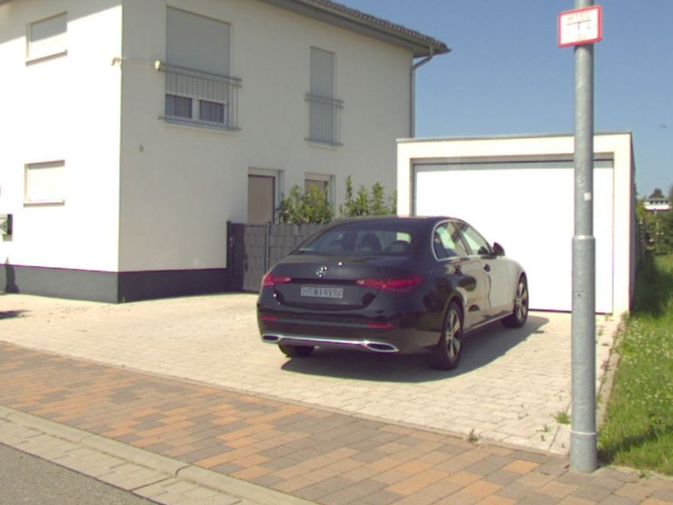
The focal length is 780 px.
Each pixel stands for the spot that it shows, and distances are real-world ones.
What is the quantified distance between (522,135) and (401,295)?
18.2ft

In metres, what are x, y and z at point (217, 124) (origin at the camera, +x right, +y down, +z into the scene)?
(-2.24, -2.32, 14.38)

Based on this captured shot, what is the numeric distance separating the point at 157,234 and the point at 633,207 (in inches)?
295

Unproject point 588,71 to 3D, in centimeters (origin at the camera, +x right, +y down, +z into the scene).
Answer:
(143, -101, 455)

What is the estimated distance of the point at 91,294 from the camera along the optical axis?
42.8ft

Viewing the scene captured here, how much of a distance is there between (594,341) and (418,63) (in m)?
11.8

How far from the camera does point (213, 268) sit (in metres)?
14.4

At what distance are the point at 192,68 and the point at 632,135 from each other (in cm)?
746

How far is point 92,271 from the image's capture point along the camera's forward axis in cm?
1309

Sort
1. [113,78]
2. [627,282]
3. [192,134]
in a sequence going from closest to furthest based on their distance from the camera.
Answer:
[627,282], [113,78], [192,134]

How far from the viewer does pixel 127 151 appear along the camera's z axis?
12744 millimetres

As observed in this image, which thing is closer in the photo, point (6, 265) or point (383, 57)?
point (6, 265)

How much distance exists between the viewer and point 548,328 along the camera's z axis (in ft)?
32.7

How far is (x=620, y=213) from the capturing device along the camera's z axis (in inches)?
434

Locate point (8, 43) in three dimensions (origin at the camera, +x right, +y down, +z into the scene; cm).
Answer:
(-644, -400, 1473)

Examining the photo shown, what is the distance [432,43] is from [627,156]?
8.87 m

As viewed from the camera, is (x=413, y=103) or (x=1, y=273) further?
(x=413, y=103)

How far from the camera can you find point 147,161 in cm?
1308

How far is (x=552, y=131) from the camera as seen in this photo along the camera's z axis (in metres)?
11.3

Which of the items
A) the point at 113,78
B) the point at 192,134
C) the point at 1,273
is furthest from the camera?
the point at 1,273

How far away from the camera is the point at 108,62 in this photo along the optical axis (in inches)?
492

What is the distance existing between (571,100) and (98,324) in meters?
7.78

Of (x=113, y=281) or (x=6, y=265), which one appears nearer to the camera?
(x=113, y=281)
